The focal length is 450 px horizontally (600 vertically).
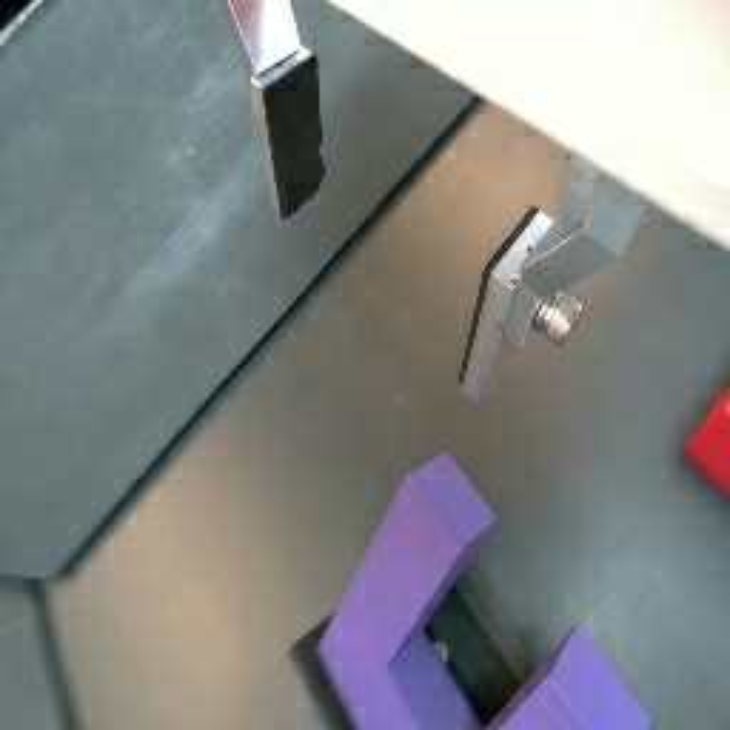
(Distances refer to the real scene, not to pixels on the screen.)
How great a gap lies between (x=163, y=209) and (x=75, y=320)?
0.081m

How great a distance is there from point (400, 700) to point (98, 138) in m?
0.303

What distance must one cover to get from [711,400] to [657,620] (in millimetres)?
95

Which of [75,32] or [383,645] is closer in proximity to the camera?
[383,645]

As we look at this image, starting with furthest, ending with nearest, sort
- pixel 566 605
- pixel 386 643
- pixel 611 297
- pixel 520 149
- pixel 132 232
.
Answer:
pixel 520 149 → pixel 132 232 → pixel 611 297 → pixel 566 605 → pixel 386 643

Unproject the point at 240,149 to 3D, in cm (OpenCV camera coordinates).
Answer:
(-8.0, -11.1, 30.6)

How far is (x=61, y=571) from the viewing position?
31.8cm

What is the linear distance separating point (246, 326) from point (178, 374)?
54 mm

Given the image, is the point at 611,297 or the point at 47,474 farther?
the point at 47,474

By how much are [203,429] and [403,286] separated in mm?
163

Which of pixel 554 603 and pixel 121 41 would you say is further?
pixel 121 41

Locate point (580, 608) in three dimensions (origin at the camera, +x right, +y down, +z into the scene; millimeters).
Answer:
(115, 95, 228)

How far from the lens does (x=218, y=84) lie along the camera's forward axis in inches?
11.71

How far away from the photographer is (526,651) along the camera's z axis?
22.9 centimetres

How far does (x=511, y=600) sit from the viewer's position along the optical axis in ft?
0.780

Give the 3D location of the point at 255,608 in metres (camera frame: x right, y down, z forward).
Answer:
(-0.063, 0.113, 0.273)

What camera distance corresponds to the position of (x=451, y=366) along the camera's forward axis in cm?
28.7

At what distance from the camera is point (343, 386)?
30.3cm

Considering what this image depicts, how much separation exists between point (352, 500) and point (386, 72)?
22.9 centimetres

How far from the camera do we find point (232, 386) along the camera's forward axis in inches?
12.86

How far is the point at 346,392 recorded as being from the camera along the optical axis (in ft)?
0.987

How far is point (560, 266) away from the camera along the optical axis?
102 millimetres

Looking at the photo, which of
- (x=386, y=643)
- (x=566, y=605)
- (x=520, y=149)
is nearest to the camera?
(x=386, y=643)
